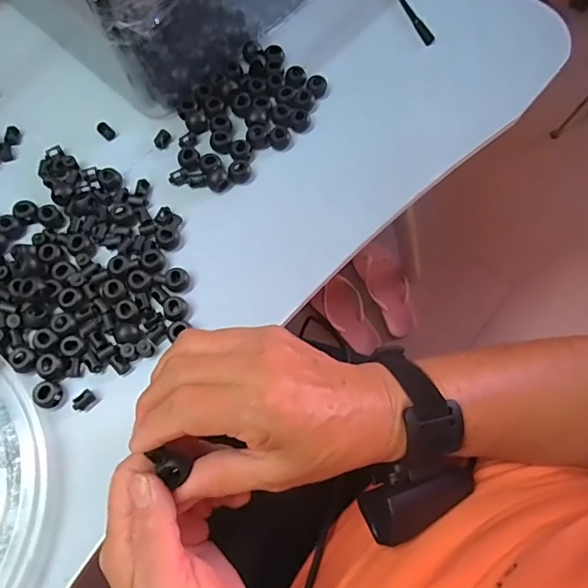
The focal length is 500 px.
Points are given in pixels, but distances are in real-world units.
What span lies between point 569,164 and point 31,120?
124.9 centimetres

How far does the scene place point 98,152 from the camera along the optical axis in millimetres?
401

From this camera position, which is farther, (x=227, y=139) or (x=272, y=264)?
(x=272, y=264)

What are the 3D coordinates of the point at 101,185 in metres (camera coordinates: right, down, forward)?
(-0.148, -0.083, 0.381)

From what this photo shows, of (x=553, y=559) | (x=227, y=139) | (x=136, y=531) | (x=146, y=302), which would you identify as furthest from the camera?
(x=227, y=139)

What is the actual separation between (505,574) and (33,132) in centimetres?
44.2

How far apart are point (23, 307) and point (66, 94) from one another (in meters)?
0.197

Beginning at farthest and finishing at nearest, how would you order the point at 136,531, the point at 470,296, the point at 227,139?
the point at 470,296 → the point at 227,139 → the point at 136,531

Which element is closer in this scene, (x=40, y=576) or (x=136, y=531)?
(x=136, y=531)

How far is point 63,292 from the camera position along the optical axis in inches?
13.52

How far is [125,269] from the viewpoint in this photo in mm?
354

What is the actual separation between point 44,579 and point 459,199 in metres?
1.079

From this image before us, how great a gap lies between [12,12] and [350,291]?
78.4 cm

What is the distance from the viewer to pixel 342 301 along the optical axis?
108.3cm

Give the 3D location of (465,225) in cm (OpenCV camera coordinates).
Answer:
(39.2, -15.7, 116.1)

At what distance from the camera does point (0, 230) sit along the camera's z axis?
14.22 inches

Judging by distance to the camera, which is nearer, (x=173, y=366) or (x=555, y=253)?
(x=173, y=366)

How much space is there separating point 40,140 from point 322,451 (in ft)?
1.116

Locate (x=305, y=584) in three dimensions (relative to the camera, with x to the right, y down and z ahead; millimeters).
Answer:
(8, 210, 359)

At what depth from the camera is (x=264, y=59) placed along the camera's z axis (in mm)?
421

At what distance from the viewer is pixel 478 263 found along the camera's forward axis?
1.169m

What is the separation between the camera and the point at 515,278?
46.69 inches

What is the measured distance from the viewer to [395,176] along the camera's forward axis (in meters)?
0.558
